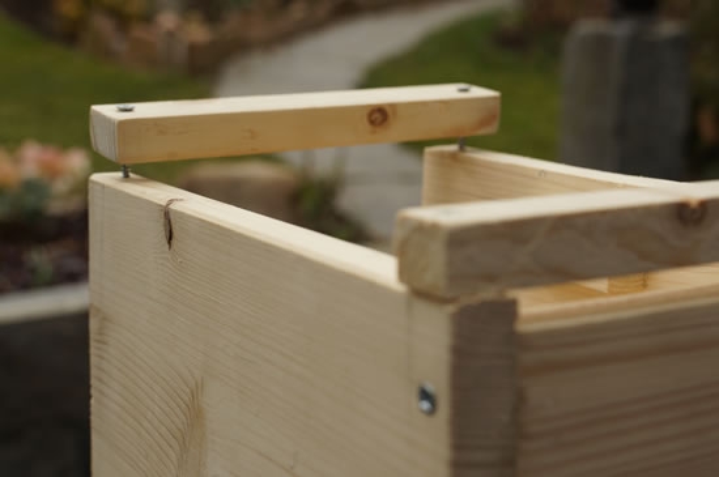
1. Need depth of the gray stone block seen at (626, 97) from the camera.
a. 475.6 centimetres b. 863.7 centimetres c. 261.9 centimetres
a
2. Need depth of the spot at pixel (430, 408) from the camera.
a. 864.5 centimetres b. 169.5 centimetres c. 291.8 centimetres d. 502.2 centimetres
b
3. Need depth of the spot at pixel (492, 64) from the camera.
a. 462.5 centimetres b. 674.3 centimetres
b
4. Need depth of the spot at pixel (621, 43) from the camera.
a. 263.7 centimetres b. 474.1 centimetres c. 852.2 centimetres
b
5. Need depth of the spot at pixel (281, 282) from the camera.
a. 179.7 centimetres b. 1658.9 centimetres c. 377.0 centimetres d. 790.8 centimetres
a
